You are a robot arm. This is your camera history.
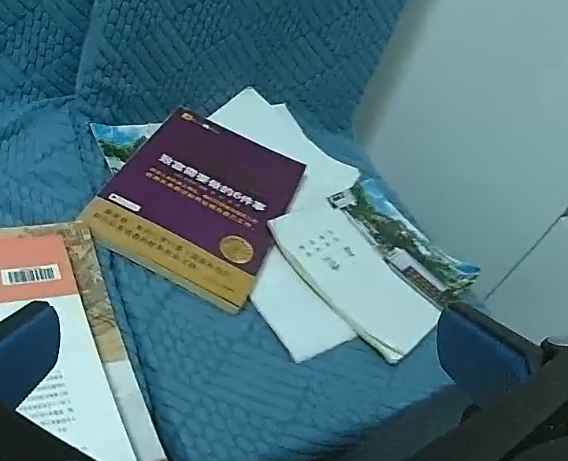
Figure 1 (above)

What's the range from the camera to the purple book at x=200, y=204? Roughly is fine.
approx. 21 in
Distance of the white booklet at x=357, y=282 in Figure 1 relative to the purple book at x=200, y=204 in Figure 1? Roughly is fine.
approx. 7 in
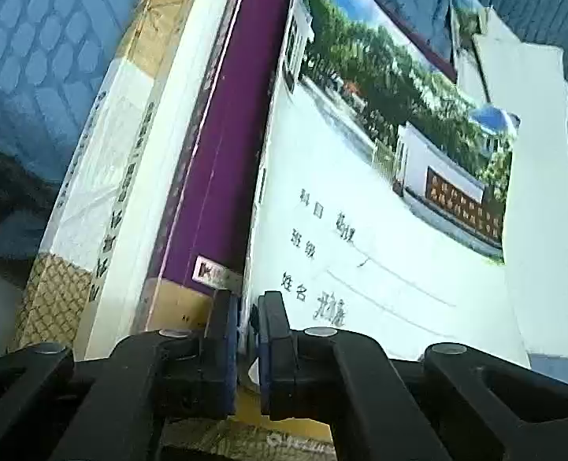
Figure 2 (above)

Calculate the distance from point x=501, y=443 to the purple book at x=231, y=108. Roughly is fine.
approx. 6 in
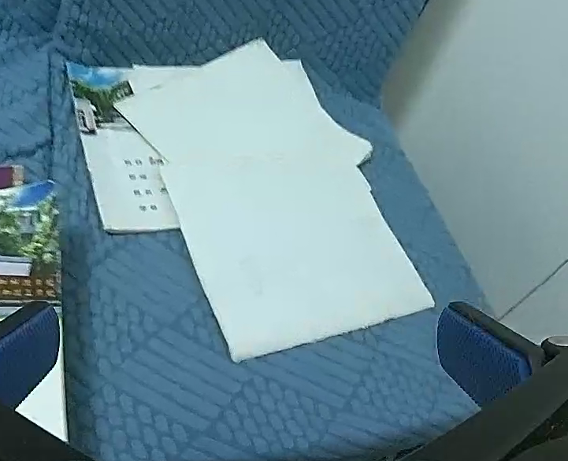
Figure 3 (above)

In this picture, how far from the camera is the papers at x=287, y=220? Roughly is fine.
approx. 19 in
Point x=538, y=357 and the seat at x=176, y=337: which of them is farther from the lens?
the seat at x=176, y=337
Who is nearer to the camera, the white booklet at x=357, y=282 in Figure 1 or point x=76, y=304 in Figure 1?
point x=76, y=304 in Figure 1
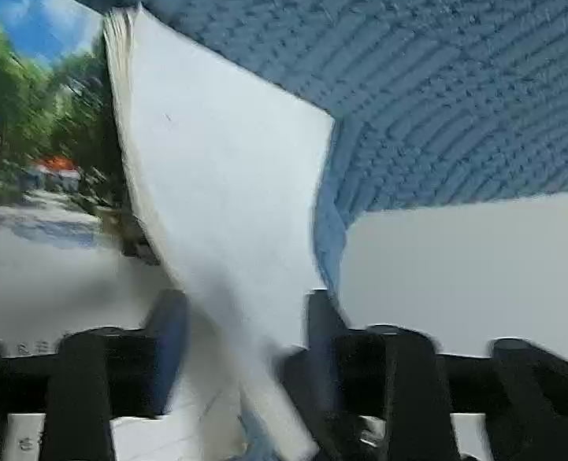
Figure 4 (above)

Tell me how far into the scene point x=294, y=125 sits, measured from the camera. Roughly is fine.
approx. 12 in
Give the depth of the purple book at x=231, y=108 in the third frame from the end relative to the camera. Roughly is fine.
approx. 8 in
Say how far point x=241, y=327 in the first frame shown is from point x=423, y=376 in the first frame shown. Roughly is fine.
approx. 7 in
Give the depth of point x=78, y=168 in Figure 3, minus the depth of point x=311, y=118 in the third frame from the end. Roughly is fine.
9 in
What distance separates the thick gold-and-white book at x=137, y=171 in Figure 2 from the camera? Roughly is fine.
approx. 8 in
